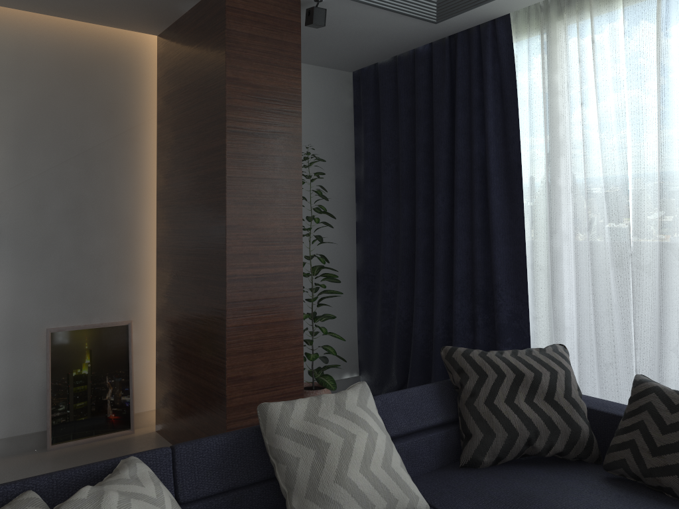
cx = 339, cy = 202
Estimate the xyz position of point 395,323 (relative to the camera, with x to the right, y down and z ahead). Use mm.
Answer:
(414, 897, 4323)

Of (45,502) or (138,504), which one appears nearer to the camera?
(138,504)

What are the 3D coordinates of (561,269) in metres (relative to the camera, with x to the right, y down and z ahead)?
(1.25, 0.38, 3.31)

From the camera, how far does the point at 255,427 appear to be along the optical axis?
1949 millimetres

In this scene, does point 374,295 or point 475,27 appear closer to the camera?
point 475,27

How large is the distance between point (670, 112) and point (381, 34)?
1.80 meters

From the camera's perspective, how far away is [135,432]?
146 inches

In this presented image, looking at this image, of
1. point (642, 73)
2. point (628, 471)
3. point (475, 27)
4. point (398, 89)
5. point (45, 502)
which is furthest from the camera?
point (398, 89)

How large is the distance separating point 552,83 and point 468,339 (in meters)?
1.67

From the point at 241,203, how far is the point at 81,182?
1284 mm

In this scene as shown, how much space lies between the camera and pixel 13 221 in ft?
11.2

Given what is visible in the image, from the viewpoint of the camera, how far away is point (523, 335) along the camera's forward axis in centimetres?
345

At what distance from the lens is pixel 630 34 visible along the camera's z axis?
302 cm

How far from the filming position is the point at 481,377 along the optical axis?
244cm

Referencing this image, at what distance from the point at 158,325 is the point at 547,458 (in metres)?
2.41

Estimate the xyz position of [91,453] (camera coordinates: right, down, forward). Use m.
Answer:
(-1.42, 1.44, 3.35)

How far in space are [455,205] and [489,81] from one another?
807 mm

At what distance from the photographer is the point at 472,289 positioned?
3764mm

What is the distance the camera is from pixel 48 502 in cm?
156

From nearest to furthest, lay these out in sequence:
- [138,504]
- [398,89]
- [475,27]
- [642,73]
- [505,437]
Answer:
[138,504], [505,437], [642,73], [475,27], [398,89]

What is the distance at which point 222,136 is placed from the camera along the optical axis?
9.82 feet

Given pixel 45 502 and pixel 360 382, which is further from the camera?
pixel 360 382

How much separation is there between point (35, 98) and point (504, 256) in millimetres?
2981
